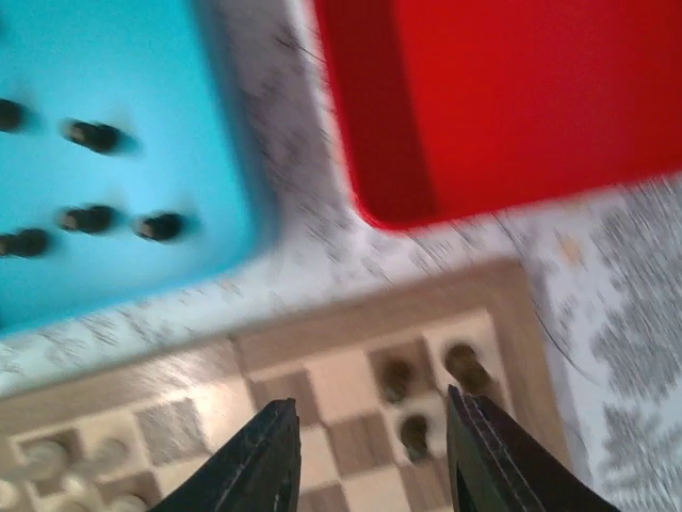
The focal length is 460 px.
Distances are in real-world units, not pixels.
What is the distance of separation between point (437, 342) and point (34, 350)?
21.4 centimetres

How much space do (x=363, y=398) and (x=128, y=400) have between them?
115 millimetres

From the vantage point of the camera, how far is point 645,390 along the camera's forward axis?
0.241m

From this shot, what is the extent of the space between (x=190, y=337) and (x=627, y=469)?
10.04 inches

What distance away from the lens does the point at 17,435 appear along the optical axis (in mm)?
233

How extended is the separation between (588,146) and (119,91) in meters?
0.240

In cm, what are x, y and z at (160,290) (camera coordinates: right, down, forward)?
(-8.6, 1.7, 22.6)

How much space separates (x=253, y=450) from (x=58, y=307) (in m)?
0.225

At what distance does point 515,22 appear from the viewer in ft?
0.730

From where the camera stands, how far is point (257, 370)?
0.733ft

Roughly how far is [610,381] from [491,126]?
6.06 inches

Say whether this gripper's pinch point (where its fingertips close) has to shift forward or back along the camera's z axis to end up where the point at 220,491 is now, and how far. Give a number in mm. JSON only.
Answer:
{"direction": "back", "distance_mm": 35}

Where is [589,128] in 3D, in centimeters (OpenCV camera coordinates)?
(12.8, -6.5, 22.6)

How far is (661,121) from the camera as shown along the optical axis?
8.77 inches

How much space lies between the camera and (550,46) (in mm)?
223

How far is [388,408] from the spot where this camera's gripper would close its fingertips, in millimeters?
135

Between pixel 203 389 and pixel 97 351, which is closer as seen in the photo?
pixel 203 389

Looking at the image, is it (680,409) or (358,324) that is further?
(680,409)

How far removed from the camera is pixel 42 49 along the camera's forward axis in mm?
237

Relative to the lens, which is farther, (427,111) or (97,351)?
(97,351)

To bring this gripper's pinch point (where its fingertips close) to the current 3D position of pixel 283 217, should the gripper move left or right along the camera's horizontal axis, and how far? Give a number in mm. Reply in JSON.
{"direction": "left", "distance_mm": 38}

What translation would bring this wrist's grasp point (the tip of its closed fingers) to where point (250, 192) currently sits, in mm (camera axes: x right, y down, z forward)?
(-45, -61, 98)

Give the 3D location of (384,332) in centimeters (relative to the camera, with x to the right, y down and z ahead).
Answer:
(2.1, 3.7, 21.9)

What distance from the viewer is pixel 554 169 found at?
229mm

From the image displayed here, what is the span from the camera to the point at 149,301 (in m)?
0.249
